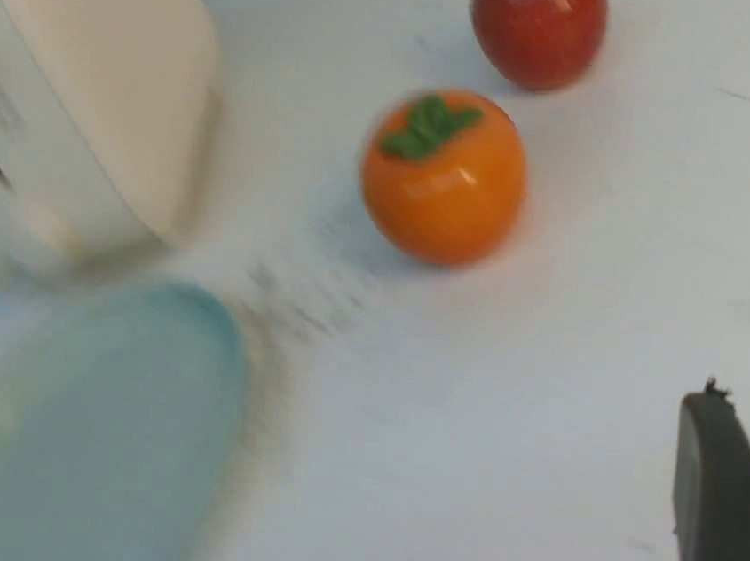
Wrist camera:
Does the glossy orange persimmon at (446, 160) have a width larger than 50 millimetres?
Yes

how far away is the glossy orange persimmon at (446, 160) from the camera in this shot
It's roughly 35.9 centimetres from the lens.

